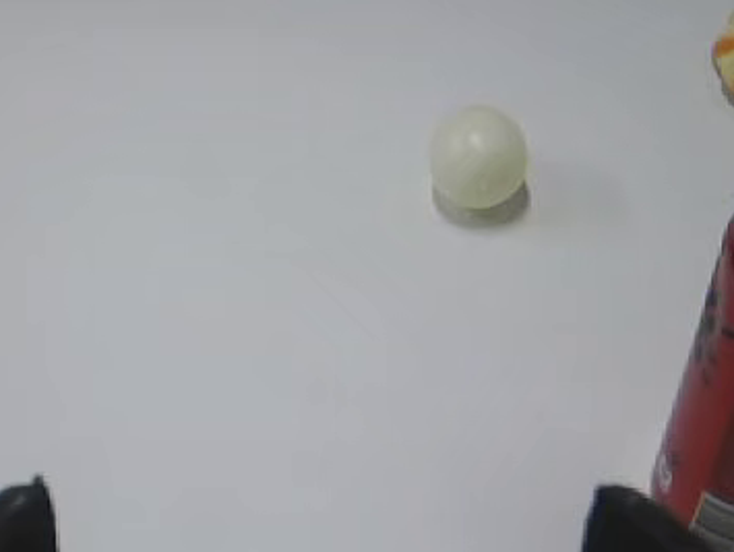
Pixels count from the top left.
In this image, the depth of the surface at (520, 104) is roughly 57 cm.
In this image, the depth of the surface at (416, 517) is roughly 40 cm.
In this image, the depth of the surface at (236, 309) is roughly 47 cm.
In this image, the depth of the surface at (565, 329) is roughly 46 cm.
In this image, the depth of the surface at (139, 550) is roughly 39 cm.
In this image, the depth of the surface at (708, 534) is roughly 36 cm.
